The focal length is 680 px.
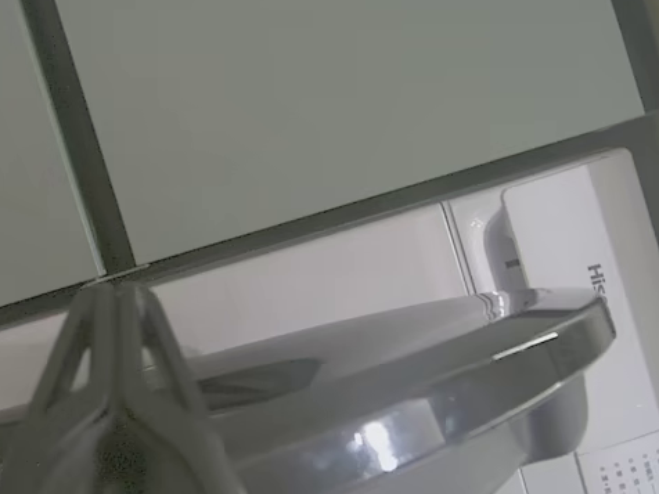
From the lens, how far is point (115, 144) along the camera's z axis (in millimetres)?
508

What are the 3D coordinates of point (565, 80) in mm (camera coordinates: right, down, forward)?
(158, -116, 527)

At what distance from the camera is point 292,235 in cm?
52.3

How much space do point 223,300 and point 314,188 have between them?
108 millimetres

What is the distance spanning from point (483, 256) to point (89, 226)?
0.977 feet

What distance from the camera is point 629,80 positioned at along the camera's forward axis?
0.523 metres

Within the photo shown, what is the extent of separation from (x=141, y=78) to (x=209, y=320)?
19.4cm

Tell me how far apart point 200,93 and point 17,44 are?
15.9 centimetres

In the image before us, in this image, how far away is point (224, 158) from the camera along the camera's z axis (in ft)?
1.672

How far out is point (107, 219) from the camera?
0.518 metres

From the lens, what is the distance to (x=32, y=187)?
512 millimetres

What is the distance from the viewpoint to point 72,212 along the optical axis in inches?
20.29

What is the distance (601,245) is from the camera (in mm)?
564

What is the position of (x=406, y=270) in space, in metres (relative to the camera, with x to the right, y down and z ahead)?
(0.052, 0.017, 0.533)

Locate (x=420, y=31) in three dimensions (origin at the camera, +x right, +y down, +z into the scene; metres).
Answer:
(0.062, -0.153, 0.513)

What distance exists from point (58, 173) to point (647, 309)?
17.70 inches

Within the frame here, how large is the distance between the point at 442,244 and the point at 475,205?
1.49 inches

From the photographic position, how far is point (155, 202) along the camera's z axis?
20.12 inches
